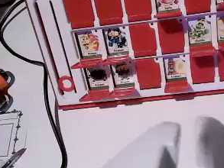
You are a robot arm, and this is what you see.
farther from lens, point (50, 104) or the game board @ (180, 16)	point (50, 104)
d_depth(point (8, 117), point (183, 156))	3 inches
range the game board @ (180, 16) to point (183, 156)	6 inches
